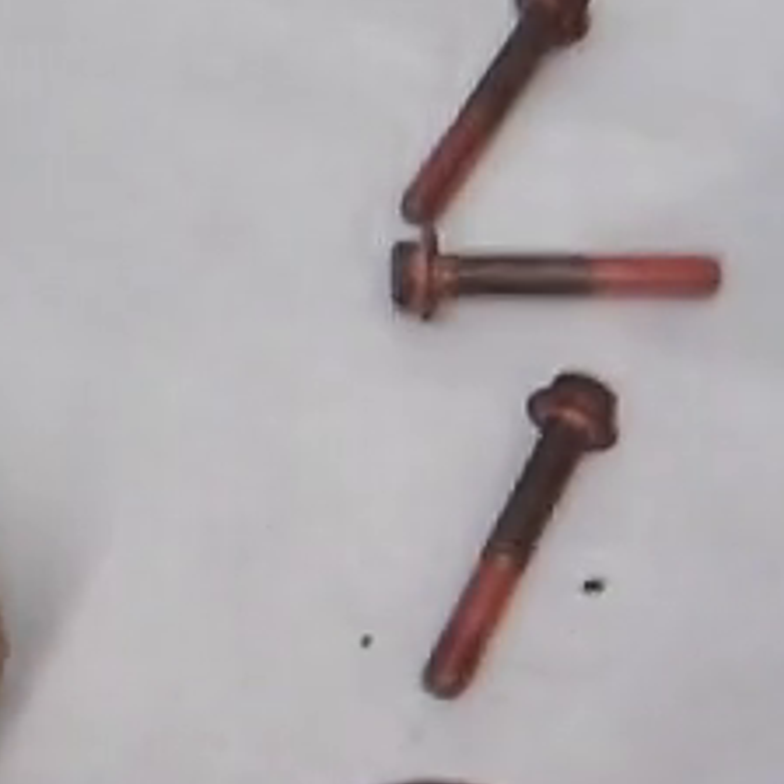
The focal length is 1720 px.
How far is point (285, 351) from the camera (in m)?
0.42
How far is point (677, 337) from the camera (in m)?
0.43
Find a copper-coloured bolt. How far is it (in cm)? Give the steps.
Position in the image: (428, 278)
Endpoints: (390, 279), (693, 253)
Apparent span = √((693 - 390)² + (279 - 253)²) = 304 px
Physical span ≈ 7.8 cm
Distance from the camera = focal length × physical span / apparent span = 1720 × 7.8 / 304 = 44.1 cm
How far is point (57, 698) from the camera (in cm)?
36.6
